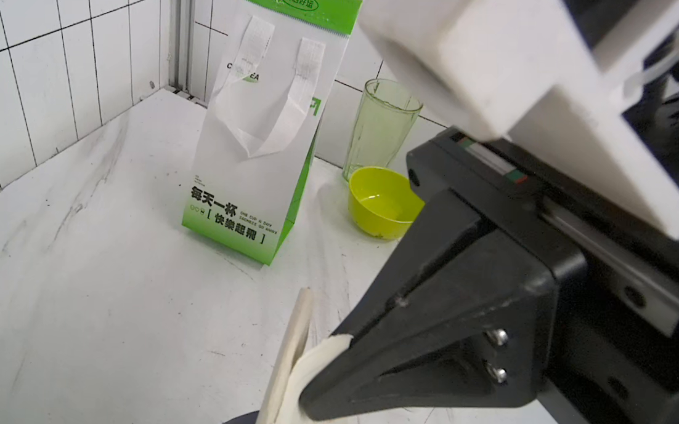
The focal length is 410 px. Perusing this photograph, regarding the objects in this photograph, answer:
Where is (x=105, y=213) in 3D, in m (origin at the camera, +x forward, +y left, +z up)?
(0.459, 0.282, -0.001)

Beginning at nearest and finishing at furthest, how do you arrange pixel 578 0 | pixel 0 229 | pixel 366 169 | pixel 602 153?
1. pixel 578 0
2. pixel 602 153
3. pixel 0 229
4. pixel 366 169

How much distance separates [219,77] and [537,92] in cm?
39.6

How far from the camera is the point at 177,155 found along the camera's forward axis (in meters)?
0.582

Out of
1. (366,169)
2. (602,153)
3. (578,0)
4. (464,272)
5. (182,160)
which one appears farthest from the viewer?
(366,169)

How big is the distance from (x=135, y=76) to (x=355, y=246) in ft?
1.442

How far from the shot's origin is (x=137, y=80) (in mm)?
656

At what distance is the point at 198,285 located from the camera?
0.434 m

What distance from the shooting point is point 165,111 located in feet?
2.132

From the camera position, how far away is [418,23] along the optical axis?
8.1 centimetres

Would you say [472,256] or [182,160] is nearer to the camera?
[472,256]

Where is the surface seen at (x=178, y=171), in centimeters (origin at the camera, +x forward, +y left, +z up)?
(55.7, 22.6, 5.3)

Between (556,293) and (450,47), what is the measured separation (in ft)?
0.244

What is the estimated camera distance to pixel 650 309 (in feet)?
0.388

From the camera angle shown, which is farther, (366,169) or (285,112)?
(366,169)

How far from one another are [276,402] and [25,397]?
0.307 meters

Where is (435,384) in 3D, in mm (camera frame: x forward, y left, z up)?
(149, -32, -57)

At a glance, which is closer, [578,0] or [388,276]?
[578,0]

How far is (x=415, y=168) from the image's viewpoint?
167mm

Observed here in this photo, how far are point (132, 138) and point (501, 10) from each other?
1.978 ft

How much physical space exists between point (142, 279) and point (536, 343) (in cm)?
38.8

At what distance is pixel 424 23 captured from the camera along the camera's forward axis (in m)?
0.080

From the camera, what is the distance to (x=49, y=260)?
1.273 feet
